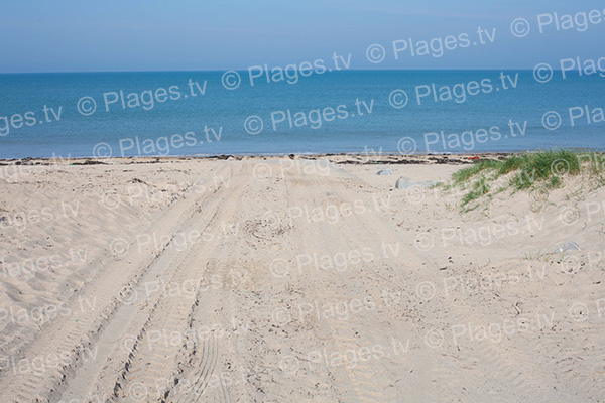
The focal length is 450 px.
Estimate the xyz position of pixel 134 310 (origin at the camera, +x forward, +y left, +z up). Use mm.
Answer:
(5883, 2203, -1435)

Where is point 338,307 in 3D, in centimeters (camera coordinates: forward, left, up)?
(604, -48, -143)

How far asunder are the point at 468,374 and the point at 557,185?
5.29m

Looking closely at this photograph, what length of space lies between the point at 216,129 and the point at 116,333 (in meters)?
29.0

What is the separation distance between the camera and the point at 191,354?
4.93 m

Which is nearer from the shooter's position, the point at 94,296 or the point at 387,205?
the point at 94,296

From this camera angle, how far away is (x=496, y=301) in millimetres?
5793

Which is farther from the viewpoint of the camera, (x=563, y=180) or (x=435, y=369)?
(x=563, y=180)

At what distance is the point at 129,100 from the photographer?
6281 cm

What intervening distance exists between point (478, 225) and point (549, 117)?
35249 mm

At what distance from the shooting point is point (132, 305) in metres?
6.02

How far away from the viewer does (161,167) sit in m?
17.8

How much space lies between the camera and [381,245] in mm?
8312

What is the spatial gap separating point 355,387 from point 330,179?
1017cm

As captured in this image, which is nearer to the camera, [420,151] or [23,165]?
[23,165]

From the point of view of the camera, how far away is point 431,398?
4.21 meters

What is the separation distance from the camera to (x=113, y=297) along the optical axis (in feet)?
20.5

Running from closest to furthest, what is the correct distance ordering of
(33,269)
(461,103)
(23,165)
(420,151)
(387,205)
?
(33,269)
(387,205)
(23,165)
(420,151)
(461,103)

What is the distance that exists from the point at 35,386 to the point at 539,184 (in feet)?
28.4

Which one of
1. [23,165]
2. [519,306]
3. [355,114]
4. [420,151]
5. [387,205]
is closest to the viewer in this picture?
[519,306]

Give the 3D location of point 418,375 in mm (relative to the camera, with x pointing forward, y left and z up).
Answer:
(4559, -1184, -1768)

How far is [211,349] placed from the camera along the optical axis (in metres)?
5.03

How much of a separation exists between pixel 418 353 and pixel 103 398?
128 inches
